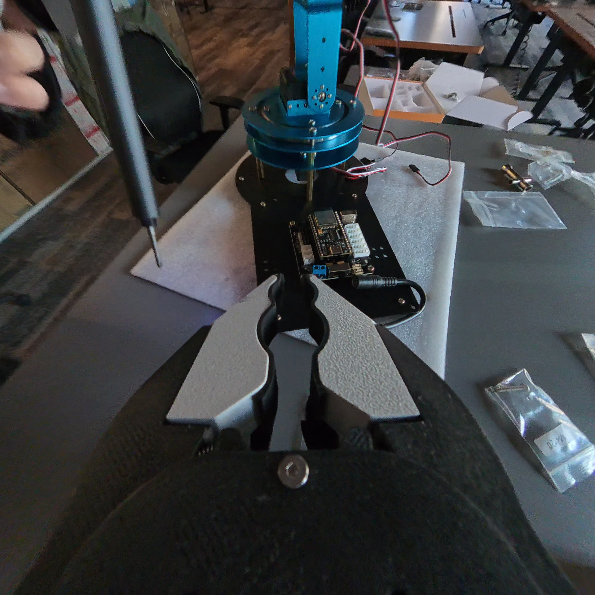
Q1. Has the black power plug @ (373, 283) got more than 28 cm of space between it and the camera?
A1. nope

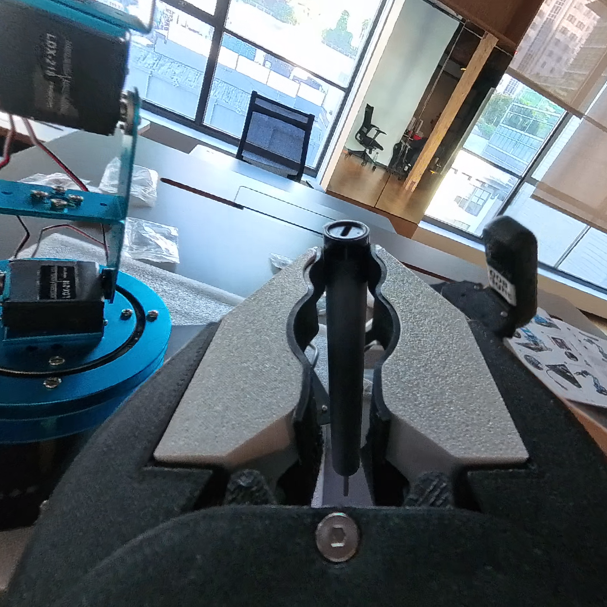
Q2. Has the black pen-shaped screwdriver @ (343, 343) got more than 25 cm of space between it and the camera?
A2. nope

